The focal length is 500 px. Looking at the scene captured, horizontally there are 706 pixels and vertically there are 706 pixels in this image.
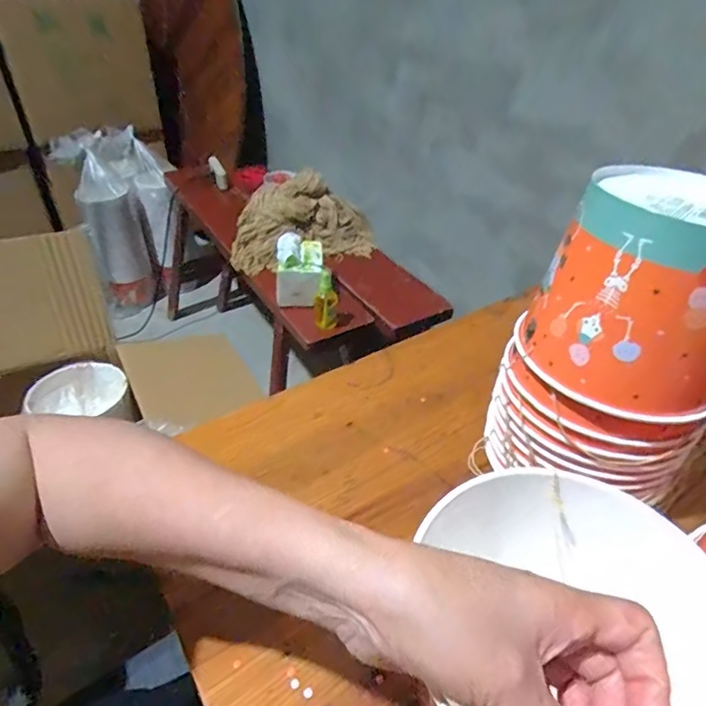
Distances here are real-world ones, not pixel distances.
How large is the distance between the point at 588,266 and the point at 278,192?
95.7 centimetres

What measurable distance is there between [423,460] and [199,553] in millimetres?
279

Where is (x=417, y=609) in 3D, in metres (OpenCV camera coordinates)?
(0.024, 0.096, 0.186)

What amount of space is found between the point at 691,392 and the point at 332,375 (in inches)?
13.61

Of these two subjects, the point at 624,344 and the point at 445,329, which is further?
the point at 445,329

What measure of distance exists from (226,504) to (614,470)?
12.15 inches

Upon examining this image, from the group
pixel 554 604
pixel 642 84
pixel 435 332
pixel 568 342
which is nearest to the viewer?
pixel 554 604

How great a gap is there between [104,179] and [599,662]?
167.4 centimetres

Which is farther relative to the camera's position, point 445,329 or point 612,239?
point 445,329

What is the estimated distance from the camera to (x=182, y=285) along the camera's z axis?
1750 mm

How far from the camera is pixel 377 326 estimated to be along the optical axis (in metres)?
1.020

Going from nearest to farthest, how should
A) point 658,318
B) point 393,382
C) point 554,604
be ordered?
1. point 554,604
2. point 658,318
3. point 393,382

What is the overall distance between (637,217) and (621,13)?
0.691m

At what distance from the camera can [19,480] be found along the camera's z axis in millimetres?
259

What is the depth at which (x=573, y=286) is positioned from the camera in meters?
0.355

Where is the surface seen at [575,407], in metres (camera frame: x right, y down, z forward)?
(0.166, 0.041, 0.372)

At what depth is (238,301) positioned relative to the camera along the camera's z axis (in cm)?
185.1

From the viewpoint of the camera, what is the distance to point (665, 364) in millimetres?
332

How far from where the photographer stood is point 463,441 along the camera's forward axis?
0.504 metres

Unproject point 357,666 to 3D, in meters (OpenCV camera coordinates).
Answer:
(0.003, 0.218, 0.345)

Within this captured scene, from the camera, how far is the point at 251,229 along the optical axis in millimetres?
1153

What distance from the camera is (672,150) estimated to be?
76.7 centimetres

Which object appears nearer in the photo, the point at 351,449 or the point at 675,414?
the point at 675,414
